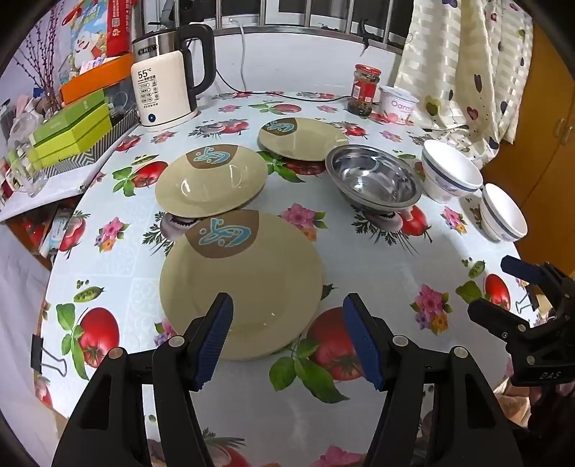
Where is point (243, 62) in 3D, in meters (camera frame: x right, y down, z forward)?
(-0.137, -0.580, 0.534)

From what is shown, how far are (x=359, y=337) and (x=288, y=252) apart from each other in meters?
0.129

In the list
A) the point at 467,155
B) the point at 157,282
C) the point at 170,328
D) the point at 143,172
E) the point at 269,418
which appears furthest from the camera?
the point at 467,155

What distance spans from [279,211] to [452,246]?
0.237 metres

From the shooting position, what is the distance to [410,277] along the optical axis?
20.9cm

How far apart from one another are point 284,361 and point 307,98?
613 mm

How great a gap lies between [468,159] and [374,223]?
0.230 m

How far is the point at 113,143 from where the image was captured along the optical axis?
0.377 metres

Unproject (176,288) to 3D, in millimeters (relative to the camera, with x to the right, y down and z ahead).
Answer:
(-98, 42, 179)

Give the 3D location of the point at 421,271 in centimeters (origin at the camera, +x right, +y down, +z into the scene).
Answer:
(15.2, 3.3, 21.4)

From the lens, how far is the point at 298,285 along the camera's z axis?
0.191 meters

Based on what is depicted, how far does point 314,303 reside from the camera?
17.7 cm

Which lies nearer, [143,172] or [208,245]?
[208,245]

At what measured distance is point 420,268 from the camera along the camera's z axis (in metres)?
0.215

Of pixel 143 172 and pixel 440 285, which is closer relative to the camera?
pixel 440 285

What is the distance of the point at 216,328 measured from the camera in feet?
0.286

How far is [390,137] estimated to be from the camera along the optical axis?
413mm

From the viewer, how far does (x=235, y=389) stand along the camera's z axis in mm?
142

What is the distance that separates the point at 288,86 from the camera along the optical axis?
0.617 metres

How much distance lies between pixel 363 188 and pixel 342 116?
0.281 metres

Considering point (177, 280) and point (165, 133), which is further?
point (165, 133)

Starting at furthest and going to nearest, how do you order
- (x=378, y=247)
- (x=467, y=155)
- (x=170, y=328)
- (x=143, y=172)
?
(x=467, y=155), (x=143, y=172), (x=378, y=247), (x=170, y=328)

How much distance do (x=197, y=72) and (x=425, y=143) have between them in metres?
0.706
